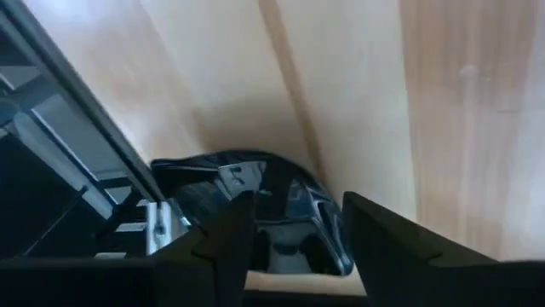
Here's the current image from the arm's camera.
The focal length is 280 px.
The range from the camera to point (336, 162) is 12.7 cm.
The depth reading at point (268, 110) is 11.9 cm.
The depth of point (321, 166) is 13.1 cm.
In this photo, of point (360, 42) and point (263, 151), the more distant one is point (263, 151).
